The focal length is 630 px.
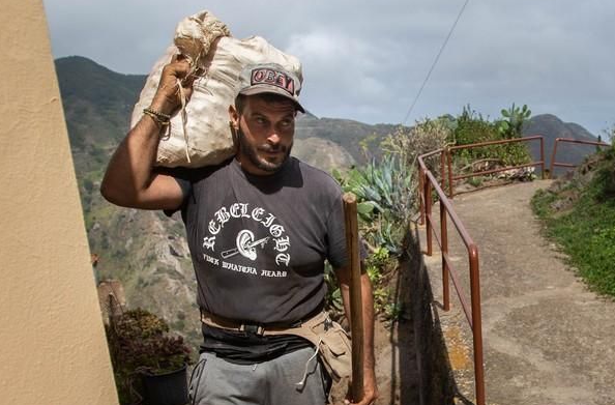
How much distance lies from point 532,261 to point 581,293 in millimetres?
1126

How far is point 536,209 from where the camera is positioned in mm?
9140

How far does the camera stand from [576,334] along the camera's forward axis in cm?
472

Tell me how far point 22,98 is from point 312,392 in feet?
5.47

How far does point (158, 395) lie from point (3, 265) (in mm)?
4996

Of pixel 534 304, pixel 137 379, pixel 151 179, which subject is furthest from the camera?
pixel 137 379

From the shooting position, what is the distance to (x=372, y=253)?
27.8 ft

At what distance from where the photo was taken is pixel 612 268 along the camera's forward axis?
602cm

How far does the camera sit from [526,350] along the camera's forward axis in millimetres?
4482

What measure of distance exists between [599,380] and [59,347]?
3480mm

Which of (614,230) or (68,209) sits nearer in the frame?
(68,209)

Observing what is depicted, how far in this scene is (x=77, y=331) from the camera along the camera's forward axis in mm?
1734

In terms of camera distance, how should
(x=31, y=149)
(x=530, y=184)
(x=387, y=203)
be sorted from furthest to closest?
1. (x=530, y=184)
2. (x=387, y=203)
3. (x=31, y=149)

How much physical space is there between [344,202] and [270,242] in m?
0.46

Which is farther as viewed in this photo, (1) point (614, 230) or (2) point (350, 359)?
(1) point (614, 230)

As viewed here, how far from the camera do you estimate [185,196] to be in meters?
2.65

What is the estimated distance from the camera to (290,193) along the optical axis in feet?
8.69

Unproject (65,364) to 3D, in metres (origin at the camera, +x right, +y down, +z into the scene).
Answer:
(-0.65, 0.43, 1.69)

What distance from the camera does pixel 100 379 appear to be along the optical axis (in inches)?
71.5

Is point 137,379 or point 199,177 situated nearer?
point 199,177

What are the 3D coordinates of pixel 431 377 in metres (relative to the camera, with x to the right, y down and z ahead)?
(0.97, 1.38, 4.96)

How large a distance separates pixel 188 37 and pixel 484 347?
10.4ft

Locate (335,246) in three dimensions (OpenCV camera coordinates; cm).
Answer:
(12, 18, 266)
